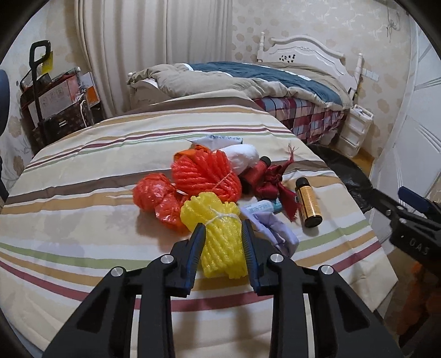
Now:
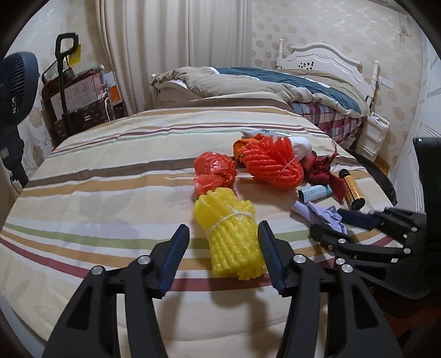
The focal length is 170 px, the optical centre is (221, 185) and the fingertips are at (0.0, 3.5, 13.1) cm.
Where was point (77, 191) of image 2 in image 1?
[43, 209]
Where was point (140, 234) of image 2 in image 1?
[85, 253]
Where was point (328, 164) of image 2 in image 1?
[279, 174]
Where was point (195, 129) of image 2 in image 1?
[148, 138]
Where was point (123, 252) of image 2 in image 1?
[74, 269]
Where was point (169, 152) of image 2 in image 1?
[119, 165]
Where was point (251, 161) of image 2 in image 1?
[178, 180]
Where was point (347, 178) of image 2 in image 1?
[303, 190]
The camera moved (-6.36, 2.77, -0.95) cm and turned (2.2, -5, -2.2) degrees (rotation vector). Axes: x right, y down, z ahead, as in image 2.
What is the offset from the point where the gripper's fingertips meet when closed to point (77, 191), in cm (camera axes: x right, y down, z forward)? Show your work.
Same point in image 1: (43, 209)
Lens distortion: too large to triangulate
Depth: about 19.8 cm
Right of the camera: about -23.2 cm
Down from the camera: about 1.0 cm
From the fingertips = (right, down, depth) - fingertips = (-23.2, 1.0, 19.8) - (0.0, 3.5, 13.1) = (-23.2, -2.5, 6.7) cm
Between the fingers? no
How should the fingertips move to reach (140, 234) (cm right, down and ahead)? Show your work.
Same point in image 1: (85, 253)
Lens distortion: too large to triangulate
Depth: about 15.6 cm
Right of the camera: about -8.4 cm
Down from the camera: about 5.1 cm
From the fingertips = (right, down, depth) - fingertips = (-8.4, 5.1, 15.6) - (0.0, 3.5, 13.1) = (-8.4, 1.6, 2.5) cm
Between the fingers? no
